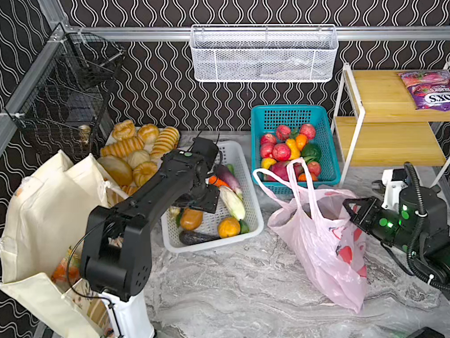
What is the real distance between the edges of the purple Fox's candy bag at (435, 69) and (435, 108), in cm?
12.7
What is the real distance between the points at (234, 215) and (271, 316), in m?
0.290
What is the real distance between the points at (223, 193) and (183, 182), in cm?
36.9
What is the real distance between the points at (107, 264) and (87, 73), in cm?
66.1
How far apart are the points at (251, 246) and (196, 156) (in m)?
0.373
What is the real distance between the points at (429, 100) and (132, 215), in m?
0.722
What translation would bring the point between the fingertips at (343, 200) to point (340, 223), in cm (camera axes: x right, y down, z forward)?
-1.7, 4.4, -3.6
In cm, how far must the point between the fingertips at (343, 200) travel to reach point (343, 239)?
10.6
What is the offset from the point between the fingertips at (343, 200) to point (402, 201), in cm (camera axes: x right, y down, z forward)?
4.2, -1.8, -19.3
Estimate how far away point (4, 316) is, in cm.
72.1
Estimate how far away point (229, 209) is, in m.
0.977
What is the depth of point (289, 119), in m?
1.192
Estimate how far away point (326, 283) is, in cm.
77.3
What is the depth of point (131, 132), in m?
1.177
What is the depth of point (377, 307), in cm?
84.5
